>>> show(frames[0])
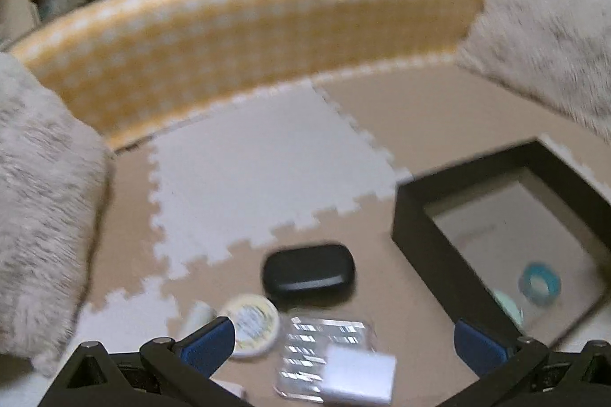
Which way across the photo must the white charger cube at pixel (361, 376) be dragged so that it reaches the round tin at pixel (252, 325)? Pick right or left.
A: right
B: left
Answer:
B
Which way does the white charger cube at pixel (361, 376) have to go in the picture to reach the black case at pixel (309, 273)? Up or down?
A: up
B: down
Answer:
A
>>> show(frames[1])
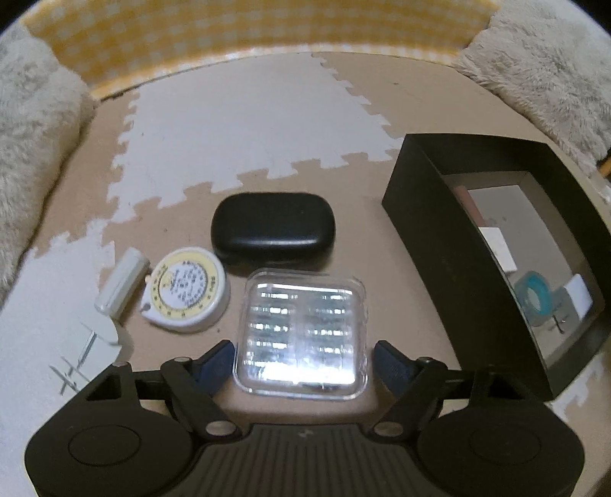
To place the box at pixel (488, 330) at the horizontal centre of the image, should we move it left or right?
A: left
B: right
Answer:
A
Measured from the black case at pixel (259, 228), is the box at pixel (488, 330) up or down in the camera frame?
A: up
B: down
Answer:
B
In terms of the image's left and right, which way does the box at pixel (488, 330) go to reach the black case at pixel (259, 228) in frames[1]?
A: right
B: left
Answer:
B
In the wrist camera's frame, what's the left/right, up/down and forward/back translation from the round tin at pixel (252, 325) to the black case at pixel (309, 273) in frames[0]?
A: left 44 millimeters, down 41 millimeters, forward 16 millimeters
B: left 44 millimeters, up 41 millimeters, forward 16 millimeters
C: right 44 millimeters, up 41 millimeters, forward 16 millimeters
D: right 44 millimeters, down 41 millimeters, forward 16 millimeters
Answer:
C
